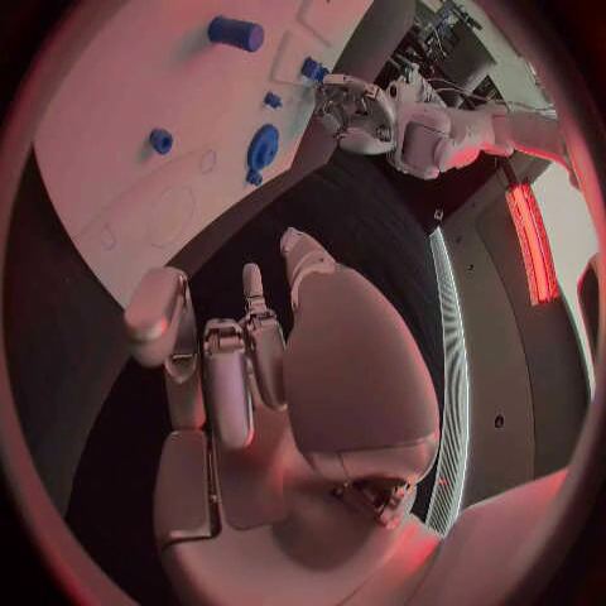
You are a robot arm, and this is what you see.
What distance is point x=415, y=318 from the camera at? Approximately 1101 millimeters
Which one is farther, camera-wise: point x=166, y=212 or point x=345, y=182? Point x=345, y=182
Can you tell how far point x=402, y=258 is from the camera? Approximately 1323 millimeters
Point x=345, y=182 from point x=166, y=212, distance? Approximately 1603 millimeters
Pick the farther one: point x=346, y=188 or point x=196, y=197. Point x=346, y=188
